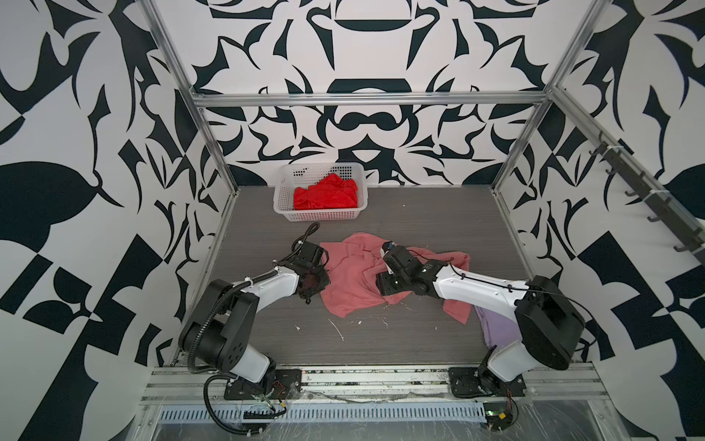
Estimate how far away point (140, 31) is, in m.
0.765
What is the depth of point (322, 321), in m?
0.871
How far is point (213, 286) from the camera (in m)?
0.478
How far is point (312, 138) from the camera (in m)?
1.100
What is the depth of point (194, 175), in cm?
100.4
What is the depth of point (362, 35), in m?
0.818
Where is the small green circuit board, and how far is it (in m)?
(496, 414), 0.719 m
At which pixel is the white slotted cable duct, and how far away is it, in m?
(392, 412), 0.715 m
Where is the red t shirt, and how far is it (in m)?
(333, 192), 1.139 m
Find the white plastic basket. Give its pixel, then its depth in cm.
(303, 191), 118.8 cm
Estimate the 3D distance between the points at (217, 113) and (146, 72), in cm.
26.0
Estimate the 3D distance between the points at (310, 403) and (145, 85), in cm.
96.6
